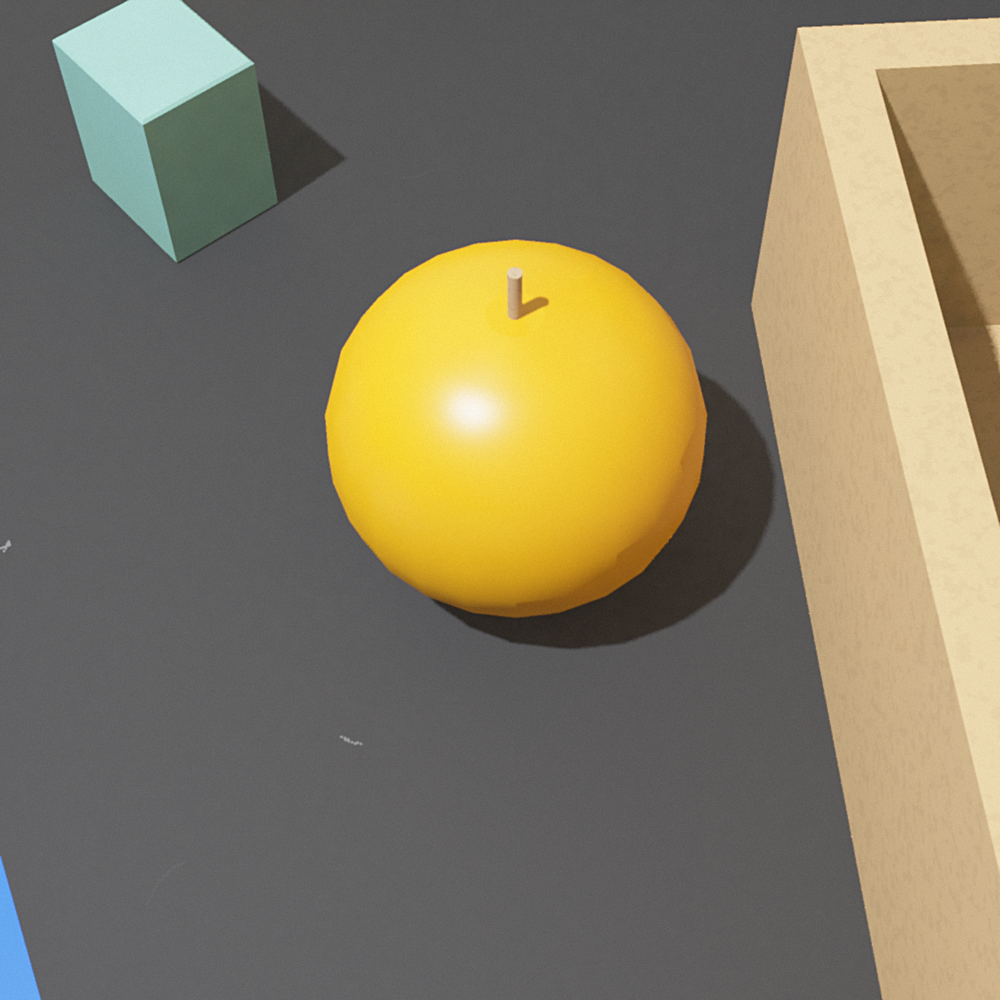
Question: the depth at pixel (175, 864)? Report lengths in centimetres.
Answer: 29.3 cm.

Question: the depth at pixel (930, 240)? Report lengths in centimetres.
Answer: 33.3 cm.

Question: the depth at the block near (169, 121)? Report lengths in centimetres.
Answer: 34.3 cm.

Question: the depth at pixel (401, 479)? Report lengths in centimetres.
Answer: 28.0 cm.

